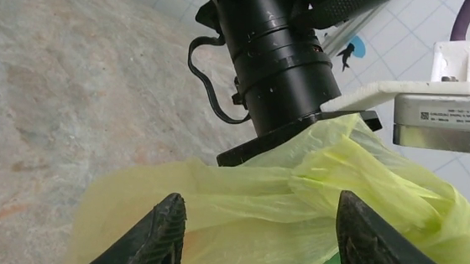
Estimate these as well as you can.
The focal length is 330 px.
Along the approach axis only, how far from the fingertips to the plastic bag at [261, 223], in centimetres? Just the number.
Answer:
4
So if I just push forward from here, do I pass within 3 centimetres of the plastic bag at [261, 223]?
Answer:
No.
